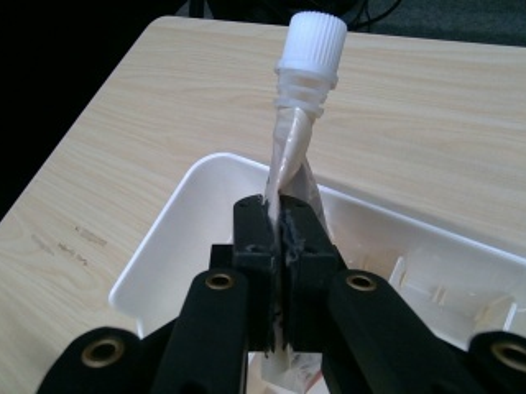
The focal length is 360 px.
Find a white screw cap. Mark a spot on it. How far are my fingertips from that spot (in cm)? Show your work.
Where the fingertips would meet: at (261, 217), depth ≈ 11.2 cm
White screw cap: at (316, 33), depth ≈ 8.6 cm
Forward = object depth − fingertip depth = 8.6 − 11.2 = -2.6 cm
Right of the fingertips ≈ 1.1 cm
Down from the fingertips ≈ -4.6 cm
Straight-line distance = √(forward² + right² + down²) = √((-2.6)² + 1.1² + (-4.6)²) = 5.4 cm
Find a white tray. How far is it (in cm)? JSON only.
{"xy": [475, 289], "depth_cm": 19.9}
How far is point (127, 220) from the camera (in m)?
0.363
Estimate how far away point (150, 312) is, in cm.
24.4
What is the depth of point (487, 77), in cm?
29.7
